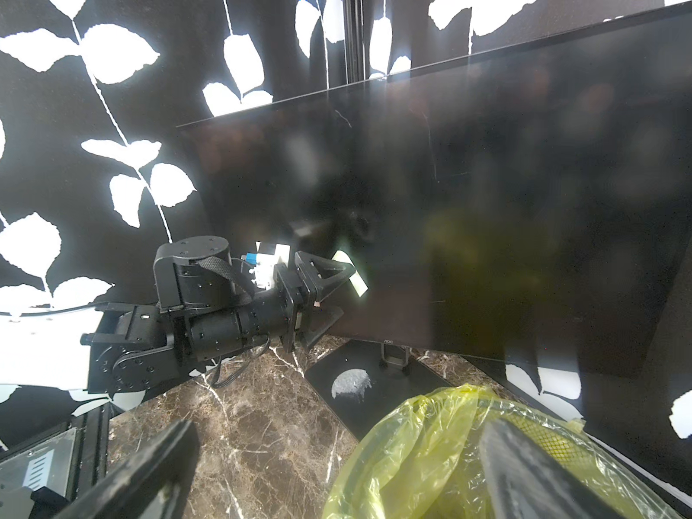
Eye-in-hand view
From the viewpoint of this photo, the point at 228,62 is 568 millimetres away.
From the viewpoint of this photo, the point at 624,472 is 218 millimetres away.
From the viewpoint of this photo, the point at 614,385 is 471 millimetres away.
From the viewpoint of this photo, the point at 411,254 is 392 millimetres away.
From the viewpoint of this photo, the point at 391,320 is 447 millimetres away.
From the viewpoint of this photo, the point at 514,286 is 362 millimetres away.
